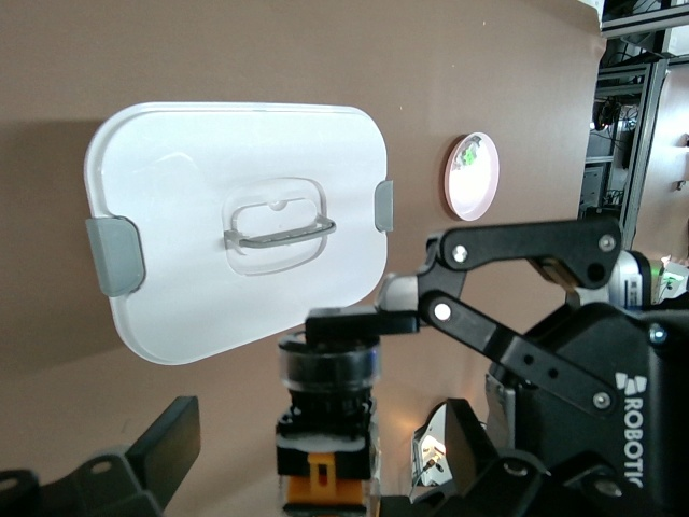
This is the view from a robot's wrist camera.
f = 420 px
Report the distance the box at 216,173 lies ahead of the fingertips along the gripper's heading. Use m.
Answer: 0.223 m.
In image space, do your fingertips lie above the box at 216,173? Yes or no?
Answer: No.
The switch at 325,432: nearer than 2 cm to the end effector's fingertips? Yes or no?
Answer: Yes.
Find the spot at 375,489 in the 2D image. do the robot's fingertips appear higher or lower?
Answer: Higher.
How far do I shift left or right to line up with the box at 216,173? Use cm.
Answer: 10.8 cm left.
